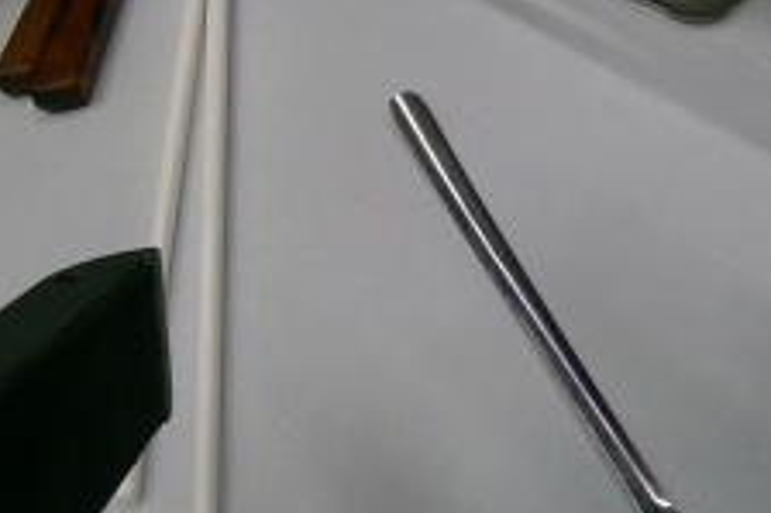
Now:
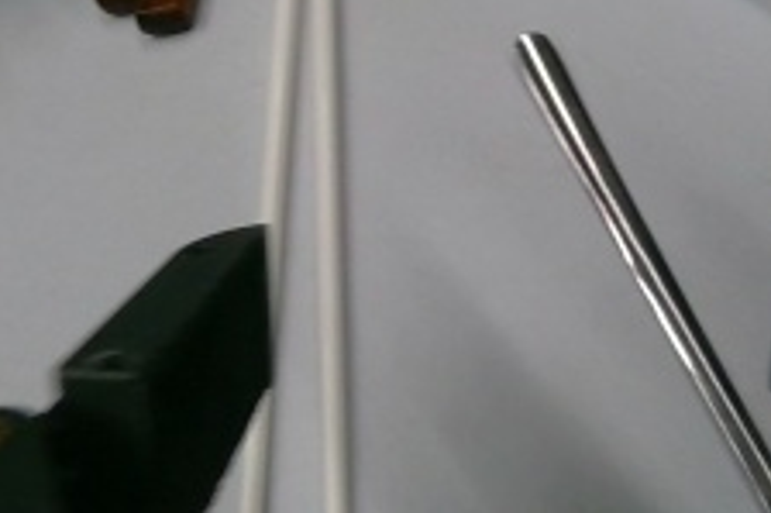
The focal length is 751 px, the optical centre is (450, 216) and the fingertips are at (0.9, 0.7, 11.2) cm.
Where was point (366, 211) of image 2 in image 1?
[249, 251]
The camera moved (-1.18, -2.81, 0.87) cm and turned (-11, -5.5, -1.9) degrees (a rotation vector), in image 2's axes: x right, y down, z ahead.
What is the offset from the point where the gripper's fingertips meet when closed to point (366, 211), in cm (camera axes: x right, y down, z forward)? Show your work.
Same point in image 1: (249, 251)
Lens distortion: small
With the camera's turn undone = (249, 251) rotated by (11, 5.5, 1.9) degrees = (324, 101)
Shift in y = 101 - 211 = -110 px
Pixels from centre = 101 - 216 = -115 px
Depth = (focal length * move down - pixels from centre * move ahead) / shift = (751 * (-2.81) - (-115) * 0.87) / (-110) = (-2110.31 - (-100.05)) / (-110) = -2010.26 / (-110) = 18.3 cm
Right of the camera = (x - centre x) * depth / focal length = (366 - 450) * 18.3 / 751 = -2.0 cm
Down from the camera = (y - centre y) * depth / focal length = (211 - 216) * 18.3 / 751 = -0.1 cm
Offset = (right, down, depth) - fingertips = (-2.0, -0.1, 18.3) - (0.9, 0.7, 11.2) = (-2.9, -0.8, 7.1) cm
Would the fingertips close on that exact spot? no
